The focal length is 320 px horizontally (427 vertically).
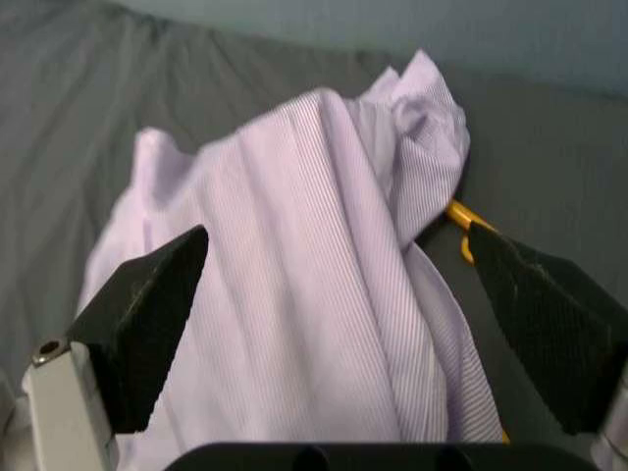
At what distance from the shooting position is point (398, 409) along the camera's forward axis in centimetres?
16.1

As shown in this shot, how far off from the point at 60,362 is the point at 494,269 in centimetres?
12.0

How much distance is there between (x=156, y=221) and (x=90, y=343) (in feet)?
0.521

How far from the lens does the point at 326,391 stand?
0.166m

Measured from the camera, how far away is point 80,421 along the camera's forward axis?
0.057m

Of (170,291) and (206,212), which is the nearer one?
(170,291)

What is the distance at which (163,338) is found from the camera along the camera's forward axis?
9.0 centimetres

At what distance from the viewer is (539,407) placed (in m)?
0.193

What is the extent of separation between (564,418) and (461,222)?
0.175 meters

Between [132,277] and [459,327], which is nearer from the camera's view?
[132,277]

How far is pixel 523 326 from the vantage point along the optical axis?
92 mm

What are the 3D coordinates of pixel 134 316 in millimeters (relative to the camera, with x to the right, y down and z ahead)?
(-43, 14, 77)

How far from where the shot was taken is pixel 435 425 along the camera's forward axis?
15.9cm

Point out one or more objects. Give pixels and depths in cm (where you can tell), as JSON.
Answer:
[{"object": "cloth", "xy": [294, 295], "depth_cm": 18.3}, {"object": "yellow hanger", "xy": [460, 214]}]

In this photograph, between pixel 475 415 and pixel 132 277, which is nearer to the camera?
pixel 132 277

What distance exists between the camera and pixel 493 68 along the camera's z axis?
0.371 meters

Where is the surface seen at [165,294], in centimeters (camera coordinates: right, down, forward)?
(-4.3, 1.2, 9.2)

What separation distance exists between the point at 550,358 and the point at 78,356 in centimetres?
11.4
